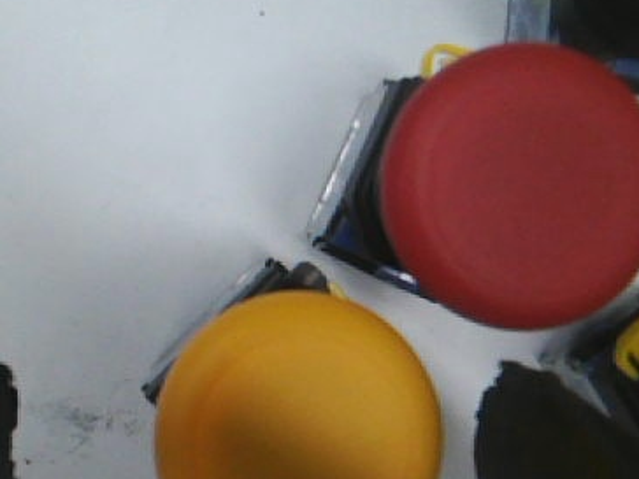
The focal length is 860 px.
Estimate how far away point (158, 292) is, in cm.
18.5
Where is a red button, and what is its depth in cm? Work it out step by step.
Pixel: (522, 167)
Endpoints: (523, 44), (523, 327)
Apparent span = 327 − 44 = 283 px
Actual span ≈ 3.8 cm
Distance = focal length × actual span ÷ apparent span = 860 × 3.8 ÷ 283 = 11.5 cm
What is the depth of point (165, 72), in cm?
18.6
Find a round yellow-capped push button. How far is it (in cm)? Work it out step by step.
Pixel: (299, 421)
Endpoints: (157, 439), (441, 439)
Apparent span = 441 − 157 = 284 px
Actual span ≈ 3.7 cm
Distance = focal length × actual span ÷ apparent span = 860 × 3.7 ÷ 284 = 11.2 cm
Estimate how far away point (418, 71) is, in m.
0.191
